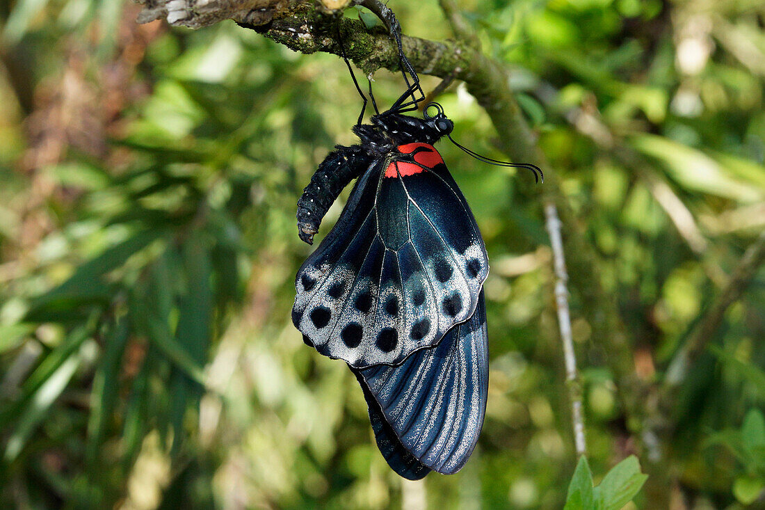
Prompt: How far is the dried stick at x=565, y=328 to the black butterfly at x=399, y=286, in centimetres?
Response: 4.8

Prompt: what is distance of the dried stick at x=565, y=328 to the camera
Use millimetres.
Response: 201

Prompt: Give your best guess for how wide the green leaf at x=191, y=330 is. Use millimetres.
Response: 13

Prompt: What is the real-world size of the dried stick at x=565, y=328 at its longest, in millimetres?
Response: 70

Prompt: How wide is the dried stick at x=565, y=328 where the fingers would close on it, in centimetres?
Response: 0.3

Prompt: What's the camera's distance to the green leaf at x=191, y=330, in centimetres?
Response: 26.7

